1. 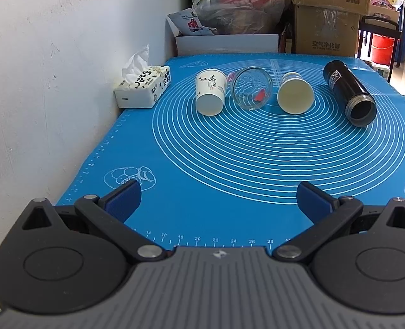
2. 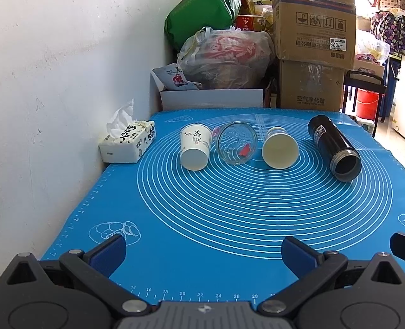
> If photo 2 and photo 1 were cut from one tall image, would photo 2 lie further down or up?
Up.
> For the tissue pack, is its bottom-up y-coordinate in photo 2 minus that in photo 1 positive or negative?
Negative.
